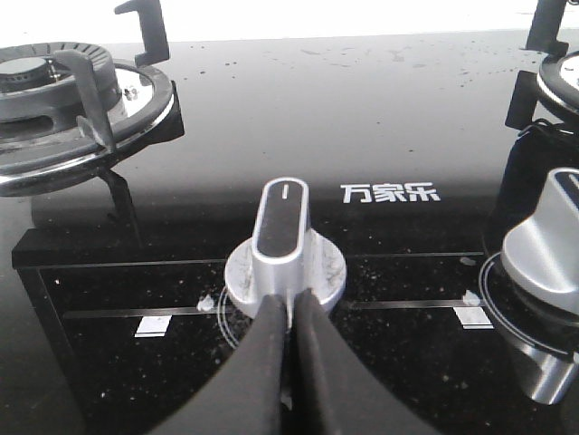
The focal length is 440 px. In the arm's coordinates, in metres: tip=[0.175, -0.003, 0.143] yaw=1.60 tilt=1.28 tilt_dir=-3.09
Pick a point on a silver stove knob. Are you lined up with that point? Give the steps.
Silver stove knob: pixel (282, 239)
Going straight down, the gripper lands at: (293, 400)
Offset right in the picture: about -0.002 m
Offset up in the picture: about 0.029 m
Picture right, in the arm's axes = (cos(yaw), sin(yaw)) = (cos(1.60), sin(1.60)) = (-0.029, 1.000)
Picture up, in the arm's axes = (-sin(yaw), cos(yaw)) = (-1.000, -0.029)
Move = offset right * picture right + offset up * picture up = -0.002 * (-0.029, 1.000) + 0.029 * (-1.000, -0.029) = (-0.029, -0.003) m
Goal = tip + move = (0.175, -0.003) + (-0.029, -0.003) = (0.146, -0.006) m
Length of the move = sqrt((-0.029)^2 + (-0.003)^2) = 0.029 m
Lined up (within 0.02 m)? 0.029 >= 0.02, so no
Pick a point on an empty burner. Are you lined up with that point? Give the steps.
Empty burner: pixel (63, 101)
Going straight down, the gripper lands at: (293, 400)
Offset right in the picture: about -0.142 m
Offset up in the picture: about 0.188 m
Picture right, in the arm's axes = (cos(yaw), sin(yaw)) = (cos(1.60), sin(1.60)) = (-0.029, 1.000)
Picture up, in the arm's axes = (-sin(yaw), cos(yaw)) = (-1.000, -0.029)
Move = offset right * picture right + offset up * picture up = -0.142 * (-0.029, 1.000) + 0.188 * (-1.000, -0.029) = (-0.184, -0.147) m
Goal = tip + move = (0.175, -0.003) + (-0.184, -0.147) = (-0.009, -0.150) m
Length of the move = sqrt((-0.184)^2 + (-0.147)^2) = 0.236 m
Lined up (within 0.02 m)? 0.236 >= 0.02, so no
